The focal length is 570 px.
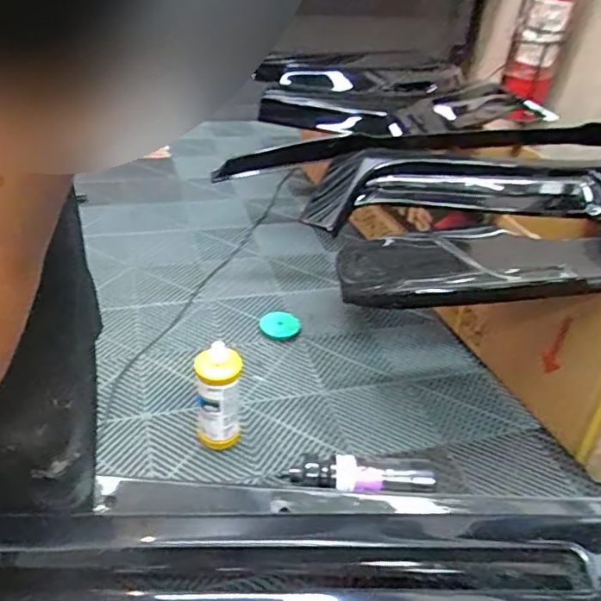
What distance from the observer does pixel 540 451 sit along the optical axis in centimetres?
120.5

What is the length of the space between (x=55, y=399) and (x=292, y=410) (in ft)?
2.573

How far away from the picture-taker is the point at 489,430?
1.250 meters

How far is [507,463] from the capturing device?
1.170m

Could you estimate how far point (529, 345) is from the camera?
128.4 centimetres

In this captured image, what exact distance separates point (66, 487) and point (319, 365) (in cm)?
81.1

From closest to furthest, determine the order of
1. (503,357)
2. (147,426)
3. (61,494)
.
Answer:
(61,494)
(147,426)
(503,357)

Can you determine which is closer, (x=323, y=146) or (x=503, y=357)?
(x=503, y=357)

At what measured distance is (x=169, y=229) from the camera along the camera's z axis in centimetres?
182.3

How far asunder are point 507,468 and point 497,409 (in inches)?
6.98

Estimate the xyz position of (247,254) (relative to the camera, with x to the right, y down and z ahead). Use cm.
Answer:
(-17.3, -14.8, 186.7)

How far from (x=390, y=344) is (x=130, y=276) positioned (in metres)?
0.751

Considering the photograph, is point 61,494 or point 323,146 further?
point 323,146

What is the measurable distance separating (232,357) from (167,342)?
14.76 inches

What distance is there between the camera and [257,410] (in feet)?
4.039

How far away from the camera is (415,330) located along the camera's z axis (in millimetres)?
1512

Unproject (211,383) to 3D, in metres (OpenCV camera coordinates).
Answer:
(-0.160, 0.149, 1.015)

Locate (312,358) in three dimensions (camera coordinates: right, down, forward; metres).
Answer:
(0.029, 0.142, 1.391)

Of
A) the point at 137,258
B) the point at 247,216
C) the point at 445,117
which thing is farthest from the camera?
the point at 247,216

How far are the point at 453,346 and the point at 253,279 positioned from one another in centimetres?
65.0

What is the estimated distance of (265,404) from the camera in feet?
4.213

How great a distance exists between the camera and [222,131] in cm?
277.2

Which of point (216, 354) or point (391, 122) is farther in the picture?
point (391, 122)
